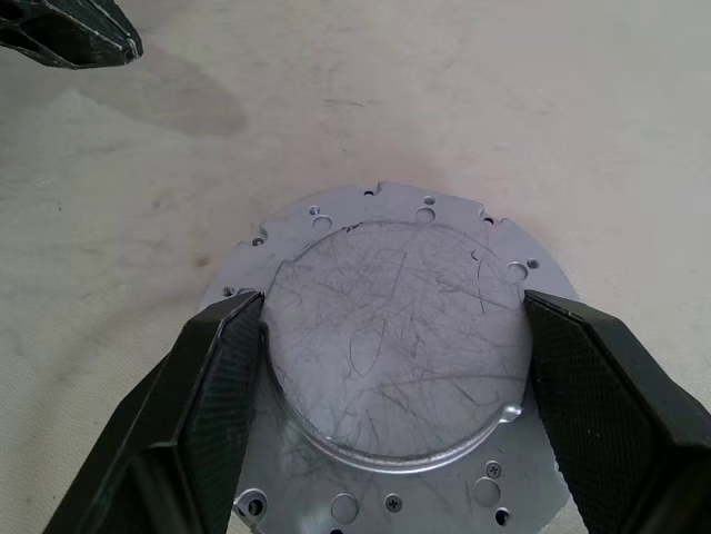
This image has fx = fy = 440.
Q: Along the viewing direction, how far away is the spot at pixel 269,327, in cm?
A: 9.6 centimetres.
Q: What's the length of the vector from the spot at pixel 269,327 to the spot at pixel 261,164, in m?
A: Approximately 0.080 metres.
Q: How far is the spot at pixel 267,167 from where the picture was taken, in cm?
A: It's 15.5 centimetres away.
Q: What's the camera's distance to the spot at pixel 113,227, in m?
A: 0.138 metres from the camera.
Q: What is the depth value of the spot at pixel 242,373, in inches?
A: The spot at pixel 242,373 sits about 3.3 inches away.
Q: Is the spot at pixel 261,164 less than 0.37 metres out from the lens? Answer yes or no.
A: Yes.
